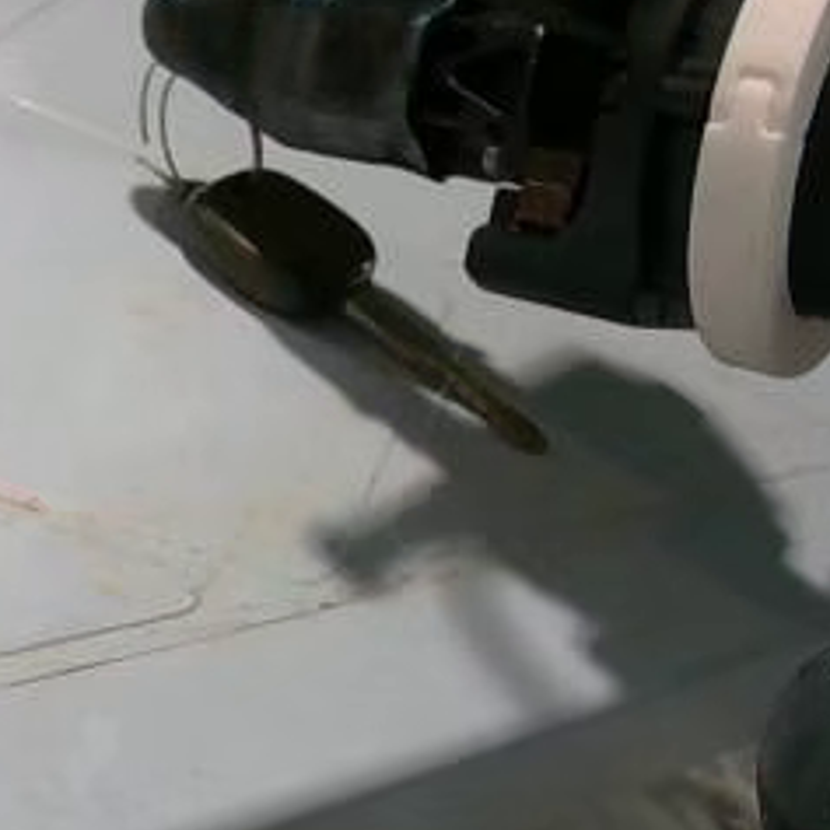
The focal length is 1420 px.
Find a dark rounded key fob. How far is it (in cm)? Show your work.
Pixel: (271, 236)
Endpoints: (196, 190), (351, 293)
Size in pixels = sqrt((351 - 196)^2 + (293 - 190)^2) = 186 px
Physical size ≈ 3.3 cm
Depth = focal length * physical size / size in pixels = 1420 * 3.3 / 186 = 25.2 cm
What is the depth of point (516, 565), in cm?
22.3
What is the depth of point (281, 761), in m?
0.181
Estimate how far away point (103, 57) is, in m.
0.300
